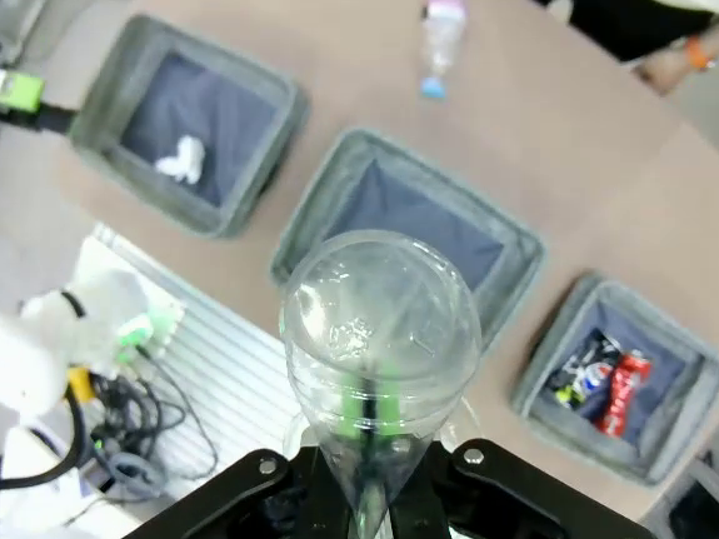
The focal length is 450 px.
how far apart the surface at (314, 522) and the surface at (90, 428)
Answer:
98.3 centimeters
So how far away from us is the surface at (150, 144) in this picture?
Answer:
60.6 centimeters
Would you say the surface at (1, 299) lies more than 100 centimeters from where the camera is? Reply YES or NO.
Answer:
YES
